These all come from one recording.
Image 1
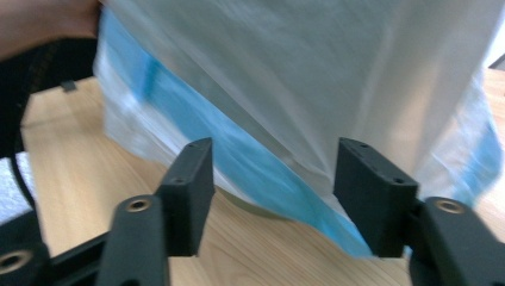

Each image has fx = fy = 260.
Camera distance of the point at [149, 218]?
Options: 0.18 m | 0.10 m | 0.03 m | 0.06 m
0.06 m
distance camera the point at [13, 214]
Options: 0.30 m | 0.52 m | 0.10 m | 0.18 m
0.30 m
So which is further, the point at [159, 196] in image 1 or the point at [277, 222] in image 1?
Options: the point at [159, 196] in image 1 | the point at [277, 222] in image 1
the point at [277, 222] in image 1
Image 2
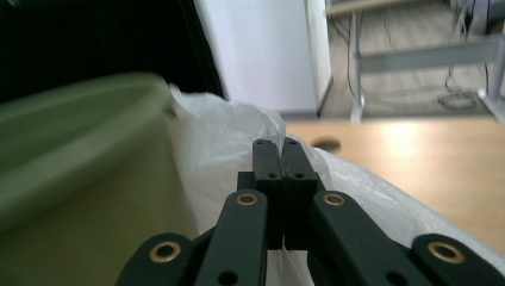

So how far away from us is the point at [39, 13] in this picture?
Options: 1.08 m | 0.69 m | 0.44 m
1.08 m
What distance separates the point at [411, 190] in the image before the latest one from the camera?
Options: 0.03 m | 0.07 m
0.07 m
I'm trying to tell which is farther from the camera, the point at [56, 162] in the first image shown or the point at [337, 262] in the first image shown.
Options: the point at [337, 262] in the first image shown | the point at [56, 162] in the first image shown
the point at [56, 162] in the first image shown
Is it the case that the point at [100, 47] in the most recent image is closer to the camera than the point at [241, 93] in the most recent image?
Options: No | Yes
Yes
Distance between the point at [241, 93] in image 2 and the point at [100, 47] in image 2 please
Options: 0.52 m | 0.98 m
0.98 m
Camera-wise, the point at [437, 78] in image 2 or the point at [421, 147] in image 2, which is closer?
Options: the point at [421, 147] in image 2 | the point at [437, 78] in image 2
the point at [421, 147] in image 2
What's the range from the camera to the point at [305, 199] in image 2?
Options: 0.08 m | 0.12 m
0.08 m
